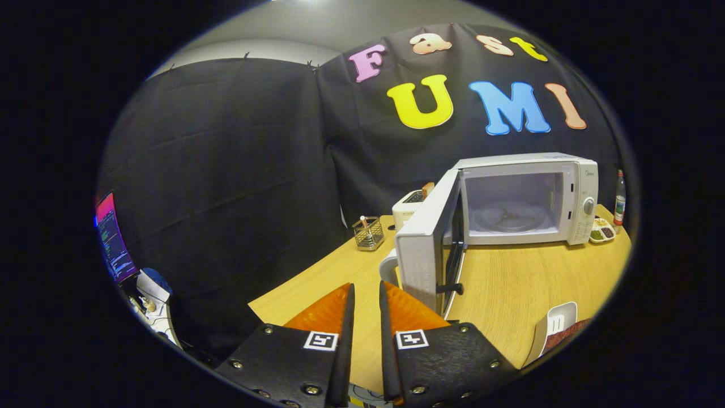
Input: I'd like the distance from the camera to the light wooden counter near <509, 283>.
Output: 27.0 cm or so.
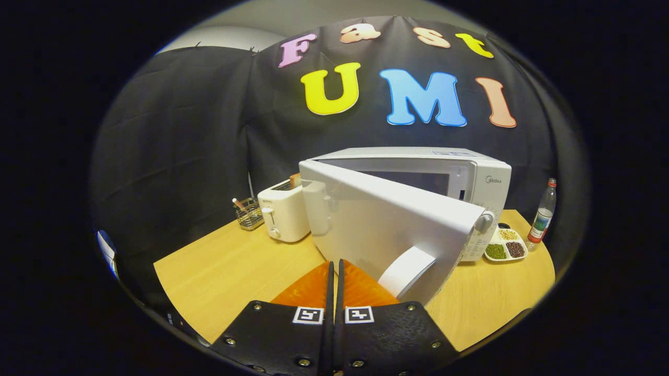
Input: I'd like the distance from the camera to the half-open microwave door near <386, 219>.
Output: 13.8 cm or so.
